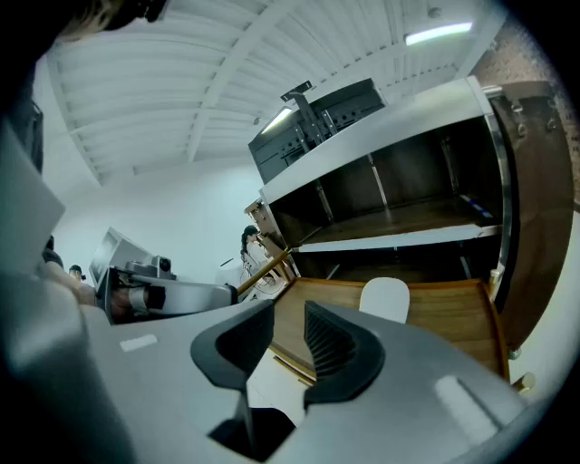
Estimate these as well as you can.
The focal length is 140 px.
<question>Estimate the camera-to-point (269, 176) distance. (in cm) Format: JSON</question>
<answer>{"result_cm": 124}</answer>
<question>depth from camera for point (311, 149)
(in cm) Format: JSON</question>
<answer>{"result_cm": 91}</answer>
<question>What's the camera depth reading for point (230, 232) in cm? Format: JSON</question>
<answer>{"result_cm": 263}</answer>
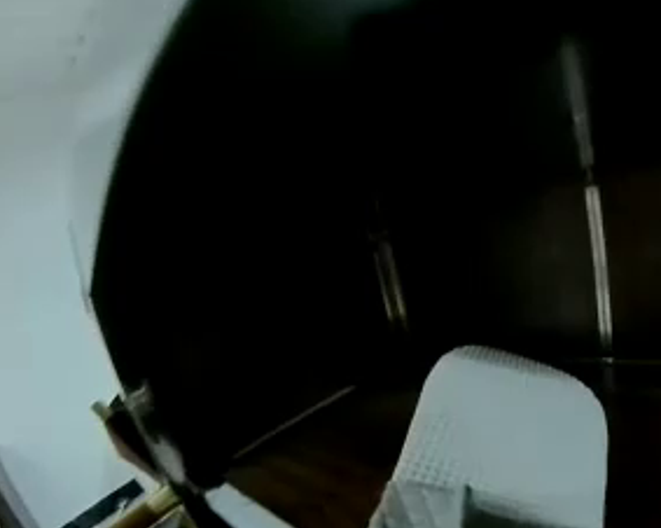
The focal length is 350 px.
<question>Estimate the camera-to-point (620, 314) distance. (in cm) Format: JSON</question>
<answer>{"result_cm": 34}</answer>
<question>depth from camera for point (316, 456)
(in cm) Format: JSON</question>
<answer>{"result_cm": 35}</answer>
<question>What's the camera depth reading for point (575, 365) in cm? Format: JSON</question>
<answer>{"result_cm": 37}</answer>
